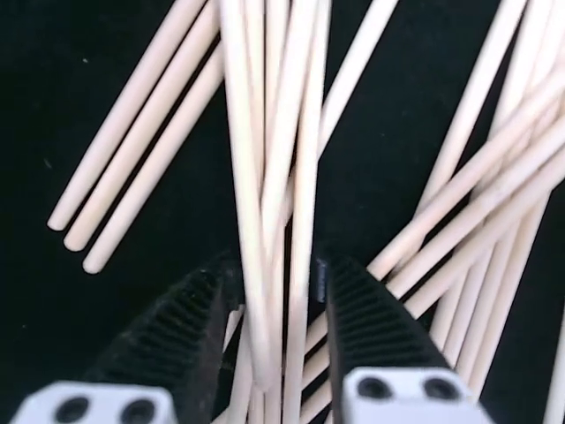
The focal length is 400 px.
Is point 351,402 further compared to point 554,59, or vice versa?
point 554,59

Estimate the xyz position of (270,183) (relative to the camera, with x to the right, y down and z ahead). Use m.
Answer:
(-0.002, -0.006, 0.110)

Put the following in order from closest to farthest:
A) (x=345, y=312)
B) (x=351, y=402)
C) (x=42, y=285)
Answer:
1. (x=351, y=402)
2. (x=345, y=312)
3. (x=42, y=285)

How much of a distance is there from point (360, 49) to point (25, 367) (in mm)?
148

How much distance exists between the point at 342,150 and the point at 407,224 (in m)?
0.03

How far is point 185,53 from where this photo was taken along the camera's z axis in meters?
0.10

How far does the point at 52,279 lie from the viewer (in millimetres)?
127

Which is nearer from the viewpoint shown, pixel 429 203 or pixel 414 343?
pixel 414 343

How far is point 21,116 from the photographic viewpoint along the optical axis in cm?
11.1

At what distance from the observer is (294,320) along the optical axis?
4.76 inches

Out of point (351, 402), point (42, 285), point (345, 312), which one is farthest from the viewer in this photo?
point (42, 285)

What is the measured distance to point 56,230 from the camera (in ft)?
0.40

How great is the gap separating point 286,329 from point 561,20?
0.387 feet

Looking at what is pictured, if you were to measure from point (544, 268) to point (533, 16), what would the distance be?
0.250 feet

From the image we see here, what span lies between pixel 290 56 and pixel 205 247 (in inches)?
2.41

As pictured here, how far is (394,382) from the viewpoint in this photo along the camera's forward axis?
0.08m

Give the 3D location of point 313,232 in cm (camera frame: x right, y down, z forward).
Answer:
(1.1, 0.8, 12.3)

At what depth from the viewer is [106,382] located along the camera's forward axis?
79mm

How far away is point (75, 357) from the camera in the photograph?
13.6cm

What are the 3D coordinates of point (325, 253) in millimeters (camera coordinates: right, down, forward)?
(14, 14, 120)

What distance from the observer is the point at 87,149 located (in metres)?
0.11

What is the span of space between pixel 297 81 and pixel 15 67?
0.249ft

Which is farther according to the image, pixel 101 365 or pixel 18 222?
pixel 18 222
